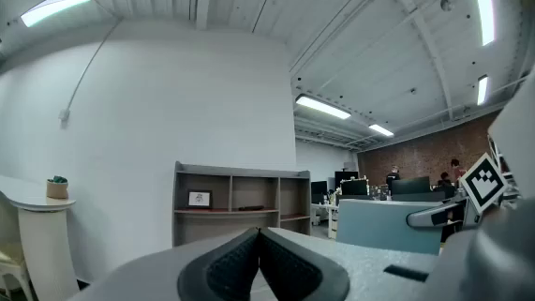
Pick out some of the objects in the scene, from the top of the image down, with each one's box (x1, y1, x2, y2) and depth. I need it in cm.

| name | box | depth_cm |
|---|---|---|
| gray wooden shelf | [172, 161, 311, 247] | 90.8 |
| black computer monitor | [334, 171, 359, 188] | 408.6 |
| black computer monitor | [341, 180, 367, 195] | 231.0 |
| black computer monitor | [311, 181, 328, 194] | 356.3 |
| framed picture | [187, 190, 212, 208] | 79.4 |

